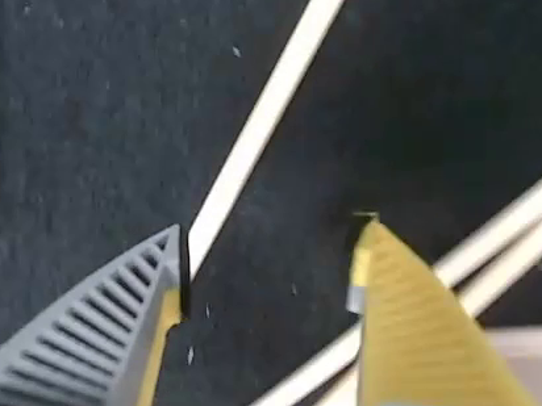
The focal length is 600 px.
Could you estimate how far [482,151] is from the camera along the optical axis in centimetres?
14.6

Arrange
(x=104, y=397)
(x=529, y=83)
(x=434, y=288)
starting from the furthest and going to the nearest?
(x=529, y=83) → (x=434, y=288) → (x=104, y=397)

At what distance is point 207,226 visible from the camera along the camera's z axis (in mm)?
148

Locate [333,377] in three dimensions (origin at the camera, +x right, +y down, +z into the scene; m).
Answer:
(0.017, 0.048, 0.172)

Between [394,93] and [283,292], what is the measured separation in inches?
2.29

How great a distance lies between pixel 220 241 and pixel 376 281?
0.05 meters

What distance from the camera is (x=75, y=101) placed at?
133 mm

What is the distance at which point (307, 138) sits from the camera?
0.14 m

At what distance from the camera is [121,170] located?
141 millimetres

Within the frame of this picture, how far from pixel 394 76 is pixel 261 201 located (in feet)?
0.14

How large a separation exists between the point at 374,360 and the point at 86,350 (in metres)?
0.04

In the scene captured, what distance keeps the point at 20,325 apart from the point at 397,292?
102 mm

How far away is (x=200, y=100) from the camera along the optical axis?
0.444ft

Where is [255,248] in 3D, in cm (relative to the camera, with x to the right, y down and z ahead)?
(-0.4, 1.2, 15.3)

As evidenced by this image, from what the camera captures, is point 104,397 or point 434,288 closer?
point 104,397

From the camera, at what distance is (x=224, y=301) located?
0.16 meters

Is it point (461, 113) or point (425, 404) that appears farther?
point (461, 113)

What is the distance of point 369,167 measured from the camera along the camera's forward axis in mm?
144

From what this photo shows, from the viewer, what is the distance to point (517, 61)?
0.449 ft

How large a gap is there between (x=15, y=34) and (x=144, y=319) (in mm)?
71

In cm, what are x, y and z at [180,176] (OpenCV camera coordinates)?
(-2.2, -0.6, 14.3)

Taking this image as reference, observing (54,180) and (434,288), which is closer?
(434,288)

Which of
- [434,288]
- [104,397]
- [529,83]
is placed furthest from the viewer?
[529,83]
